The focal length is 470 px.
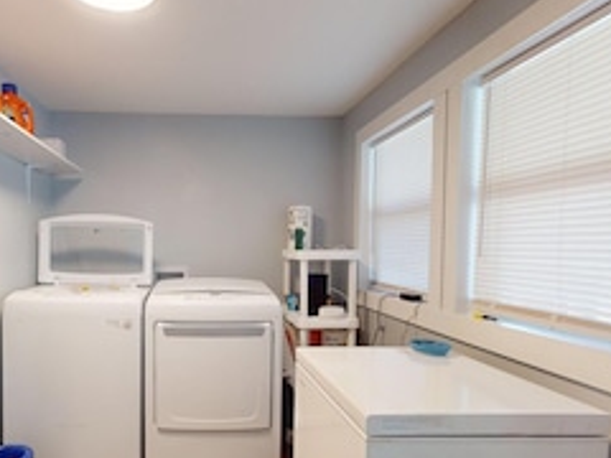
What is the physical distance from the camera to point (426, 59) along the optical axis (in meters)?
2.25

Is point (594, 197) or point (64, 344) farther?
point (64, 344)

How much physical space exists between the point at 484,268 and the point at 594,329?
51 cm

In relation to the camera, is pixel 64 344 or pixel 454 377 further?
pixel 64 344

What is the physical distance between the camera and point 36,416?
6.39 feet

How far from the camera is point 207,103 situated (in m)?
2.87

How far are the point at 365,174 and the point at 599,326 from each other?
1.74 metres

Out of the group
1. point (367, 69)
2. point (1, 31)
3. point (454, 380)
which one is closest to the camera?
point (454, 380)

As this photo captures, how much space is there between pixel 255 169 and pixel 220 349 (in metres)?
1.42

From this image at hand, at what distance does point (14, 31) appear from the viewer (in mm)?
1791

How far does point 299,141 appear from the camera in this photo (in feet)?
10.9

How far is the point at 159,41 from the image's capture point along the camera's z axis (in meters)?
2.01

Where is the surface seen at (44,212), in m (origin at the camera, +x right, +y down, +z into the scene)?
(-1.74, -0.10, 2.75)

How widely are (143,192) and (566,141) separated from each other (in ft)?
7.53

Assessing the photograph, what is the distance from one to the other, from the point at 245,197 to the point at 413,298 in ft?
4.57

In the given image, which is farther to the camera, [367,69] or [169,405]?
[367,69]

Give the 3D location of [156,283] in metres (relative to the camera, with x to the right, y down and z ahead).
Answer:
(-0.99, 0.35, 2.75)

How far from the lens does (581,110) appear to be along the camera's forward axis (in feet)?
5.10

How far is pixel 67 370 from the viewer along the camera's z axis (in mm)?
1998

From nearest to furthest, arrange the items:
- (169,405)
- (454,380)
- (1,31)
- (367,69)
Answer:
(454,380)
(1,31)
(169,405)
(367,69)

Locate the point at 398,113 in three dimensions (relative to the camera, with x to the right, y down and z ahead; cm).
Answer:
(35, -52, 246)

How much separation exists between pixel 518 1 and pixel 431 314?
1098mm

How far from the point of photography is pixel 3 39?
6.06 feet
